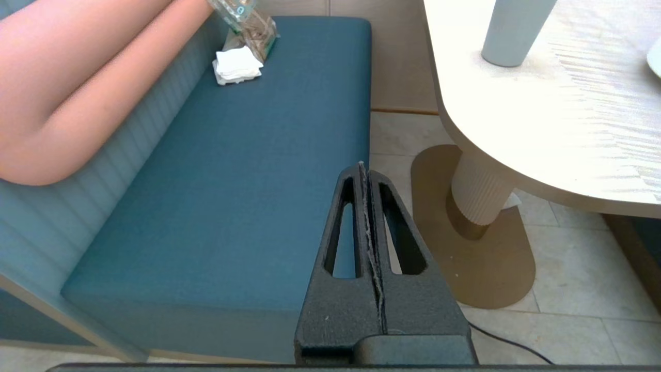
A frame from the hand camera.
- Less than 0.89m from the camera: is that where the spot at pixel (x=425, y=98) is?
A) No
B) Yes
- A
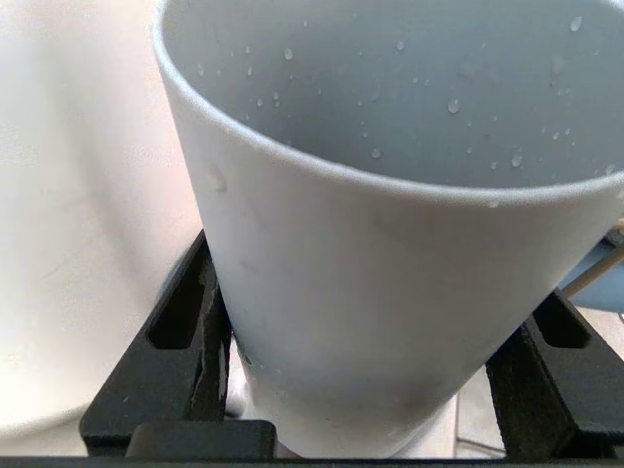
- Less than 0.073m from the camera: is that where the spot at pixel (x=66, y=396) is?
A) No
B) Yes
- A
